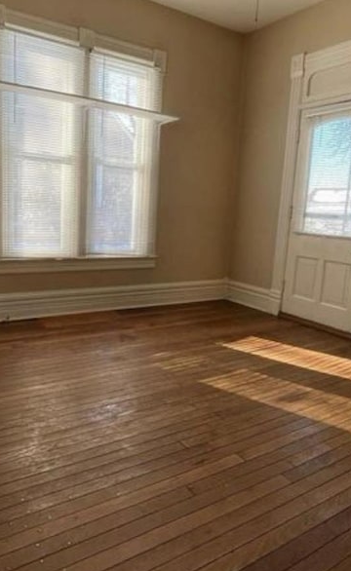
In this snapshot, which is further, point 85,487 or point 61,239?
point 61,239

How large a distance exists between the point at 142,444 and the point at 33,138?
2868 millimetres

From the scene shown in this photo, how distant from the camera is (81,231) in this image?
13.5ft

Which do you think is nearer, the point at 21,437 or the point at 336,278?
the point at 21,437

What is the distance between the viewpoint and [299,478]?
1.91 metres

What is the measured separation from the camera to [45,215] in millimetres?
3893

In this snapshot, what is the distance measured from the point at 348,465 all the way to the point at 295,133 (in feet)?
11.1

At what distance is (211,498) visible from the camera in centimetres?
174

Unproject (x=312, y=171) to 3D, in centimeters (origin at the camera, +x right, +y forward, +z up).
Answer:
(136, 428, 115)

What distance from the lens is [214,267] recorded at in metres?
5.26

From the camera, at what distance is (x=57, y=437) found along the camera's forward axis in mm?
2088

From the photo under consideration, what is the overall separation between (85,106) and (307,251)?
260 centimetres

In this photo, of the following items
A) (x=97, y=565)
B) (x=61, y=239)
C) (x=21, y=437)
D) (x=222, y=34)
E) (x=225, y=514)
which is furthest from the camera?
(x=222, y=34)

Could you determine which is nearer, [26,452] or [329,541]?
[329,541]

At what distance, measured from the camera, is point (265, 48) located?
4668 mm

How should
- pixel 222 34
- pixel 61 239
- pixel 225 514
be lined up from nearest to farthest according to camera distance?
pixel 225 514
pixel 61 239
pixel 222 34

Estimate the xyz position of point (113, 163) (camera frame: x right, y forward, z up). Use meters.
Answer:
(-0.63, 4.18, 1.23)

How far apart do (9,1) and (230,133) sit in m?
2.68

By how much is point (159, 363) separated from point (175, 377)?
0.84ft

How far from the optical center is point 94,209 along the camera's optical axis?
416 cm

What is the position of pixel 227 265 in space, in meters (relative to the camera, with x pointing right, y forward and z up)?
(0.64, 5.37, 0.26)

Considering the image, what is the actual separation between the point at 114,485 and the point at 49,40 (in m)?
3.64

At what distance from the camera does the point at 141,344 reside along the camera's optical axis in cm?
350
